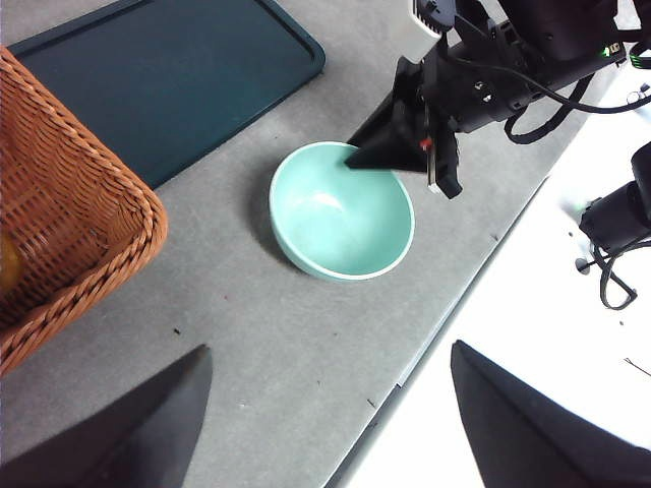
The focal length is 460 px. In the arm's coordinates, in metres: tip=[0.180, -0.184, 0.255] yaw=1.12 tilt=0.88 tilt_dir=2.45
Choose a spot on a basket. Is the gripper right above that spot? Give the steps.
Basket: pixel (84, 223)
Going straight down, the gripper lands at: (242, 439)
Offset right in the picture ~ -0.128 m
Offset up in the picture ~ 0.140 m
Picture right, in the arm's axes = (cos(yaw), sin(yaw)) = (cos(1.12), sin(1.12)) = (0.436, 0.900)
Picture up, in the arm's axes = (-sin(yaw), cos(yaw)) = (-0.900, 0.436)
Move = offset right * picture right + offset up * picture up = -0.128 * (0.436, 0.900) + 0.140 * (-0.900, 0.436) = (-0.182, -0.054) m
New position = tip + move = (0.180, -0.184) + (-0.182, -0.054) = (-0.002, -0.238) m
Distance to move = sqrt((-0.182)**2 + (-0.054)**2) = 0.190 m
Lined up (within 0.02 m)? 0.190 >= 0.02, so no
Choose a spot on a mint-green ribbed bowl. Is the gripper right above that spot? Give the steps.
Mint-green ribbed bowl: pixel (342, 221)
Going straight down, the gripper lands at: (242, 439)
Offset right in the picture ~ 0.072 m
Offset up in the picture ~ 0.182 m
Picture right, in the arm's axes = (cos(yaw), sin(yaw)) = (cos(1.12), sin(1.12)) = (0.436, 0.900)
Picture up, in the arm's axes = (-sin(yaw), cos(yaw)) = (-0.900, 0.436)
Move = offset right * picture right + offset up * picture up = 0.072 * (0.436, 0.900) + 0.182 * (-0.900, 0.436) = (-0.132, 0.144) m
New position = tip + move = (0.180, -0.184) + (-0.132, 0.144) = (0.048, -0.040) m
Distance to move = sqrt((-0.132)**2 + 0.144**2) = 0.195 m
Lined up (within 0.02 m)? 0.195 >= 0.02, so no
